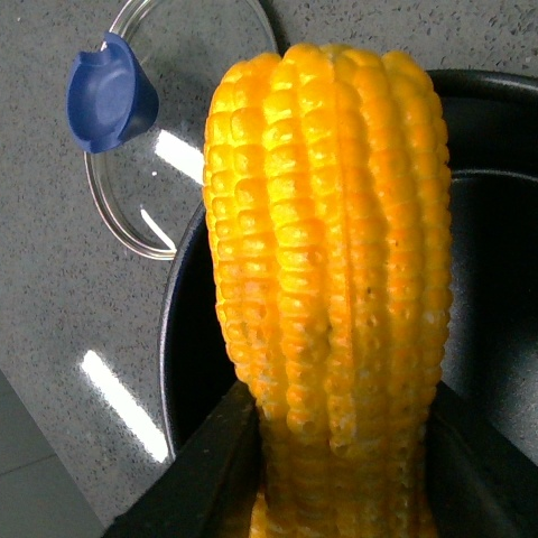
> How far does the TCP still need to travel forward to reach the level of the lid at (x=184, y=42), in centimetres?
22.1 cm
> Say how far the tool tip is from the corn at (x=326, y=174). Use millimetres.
47 mm
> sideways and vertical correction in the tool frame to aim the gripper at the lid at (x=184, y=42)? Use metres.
0.070 m left, then 0.057 m up
